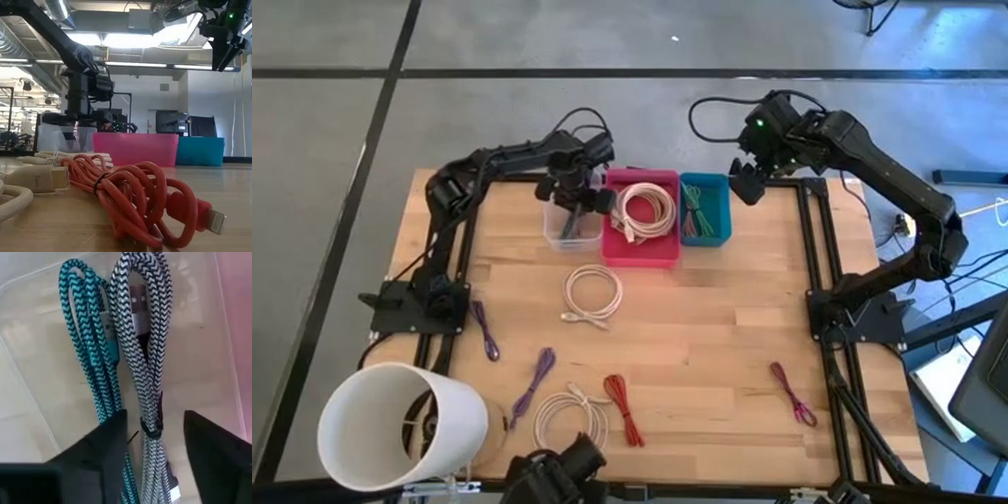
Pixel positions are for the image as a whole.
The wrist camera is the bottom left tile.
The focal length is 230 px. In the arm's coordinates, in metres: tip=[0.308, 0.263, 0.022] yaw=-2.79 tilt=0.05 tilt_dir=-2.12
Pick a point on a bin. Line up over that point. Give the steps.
Bin: pixel (20, 344)
Going straight down, the gripper lands at: (154, 418)
Gap right in the picture ≈ -0.070 m
Gap up in the picture ≈ 0.034 m
Picture right, in the arm's axes = (cos(yaw), sin(yaw)) = (cos(-2.79), sin(-2.79)) = (-0.939, -0.344)
Picture up, in the arm's axes = (-sin(yaw), cos(yaw)) = (0.344, -0.939)
Move = gap right · picture right + gap up · picture up = -0.070 · (-0.939, -0.344) + 0.034 · (0.344, -0.939) = (0.077, -0.008) m
Goal = tip + move = (0.308, 0.263) + (0.077, -0.008) = (0.385, 0.255) m
Distance to move = √(0.077² + (-0.008)²) = 0.077 m
Lined up to begin with (within 0.02 m)? 0.077 ≥ 0.02, so no
